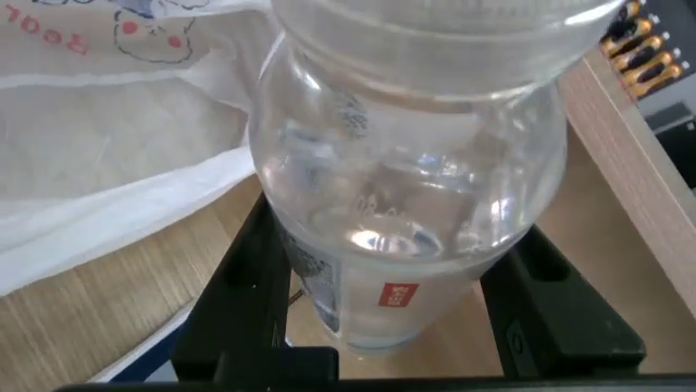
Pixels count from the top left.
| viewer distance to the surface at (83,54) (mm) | 261 |
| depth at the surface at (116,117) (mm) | 273 |
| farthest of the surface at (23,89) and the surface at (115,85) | surface at (115,85) |
